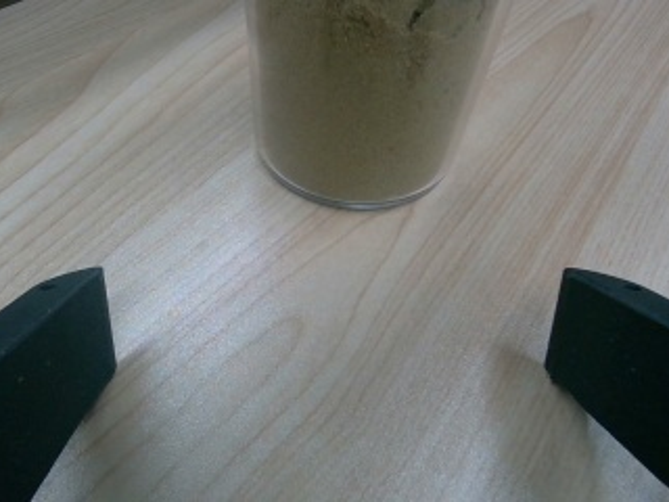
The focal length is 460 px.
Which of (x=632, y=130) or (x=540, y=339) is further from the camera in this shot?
(x=632, y=130)

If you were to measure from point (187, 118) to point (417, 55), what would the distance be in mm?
65

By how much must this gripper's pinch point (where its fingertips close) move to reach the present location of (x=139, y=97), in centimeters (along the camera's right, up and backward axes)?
(-5.2, 4.9, -0.4)

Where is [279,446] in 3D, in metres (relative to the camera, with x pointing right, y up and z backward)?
(-0.009, -0.031, -0.070)

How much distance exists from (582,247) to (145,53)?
12.7 centimetres

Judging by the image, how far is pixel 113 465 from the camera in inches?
2.59

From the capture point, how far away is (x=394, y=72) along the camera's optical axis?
0.076m

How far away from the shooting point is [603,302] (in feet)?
0.212

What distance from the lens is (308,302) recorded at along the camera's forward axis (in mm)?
86

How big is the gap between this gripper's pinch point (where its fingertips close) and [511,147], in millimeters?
57

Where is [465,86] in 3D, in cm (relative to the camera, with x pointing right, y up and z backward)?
(2.4, 3.0, -8.6)

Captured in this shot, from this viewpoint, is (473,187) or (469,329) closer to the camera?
(469,329)

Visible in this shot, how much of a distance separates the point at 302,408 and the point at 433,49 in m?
0.062

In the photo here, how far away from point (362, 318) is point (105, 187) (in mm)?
64

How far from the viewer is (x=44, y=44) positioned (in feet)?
0.425

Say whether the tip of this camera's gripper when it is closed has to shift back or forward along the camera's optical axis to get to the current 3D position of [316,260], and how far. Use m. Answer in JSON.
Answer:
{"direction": "back", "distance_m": 0.022}

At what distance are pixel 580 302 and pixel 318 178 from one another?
5.3 centimetres

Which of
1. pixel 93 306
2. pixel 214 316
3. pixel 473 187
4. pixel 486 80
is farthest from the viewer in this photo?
pixel 486 80

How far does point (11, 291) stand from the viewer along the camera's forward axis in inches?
3.18

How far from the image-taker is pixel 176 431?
70mm

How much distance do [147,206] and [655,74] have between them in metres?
0.151

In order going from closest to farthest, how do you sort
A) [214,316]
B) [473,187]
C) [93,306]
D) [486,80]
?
[93,306]
[214,316]
[473,187]
[486,80]

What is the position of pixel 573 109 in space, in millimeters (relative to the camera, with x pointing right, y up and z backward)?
(65, 39, -130)

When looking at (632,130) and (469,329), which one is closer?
(469,329)

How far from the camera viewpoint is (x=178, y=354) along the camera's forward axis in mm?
77

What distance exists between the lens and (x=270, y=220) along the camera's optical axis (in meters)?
0.097

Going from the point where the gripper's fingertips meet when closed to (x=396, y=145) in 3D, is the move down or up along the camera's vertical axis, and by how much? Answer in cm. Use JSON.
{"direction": "up", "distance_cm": 2.8}
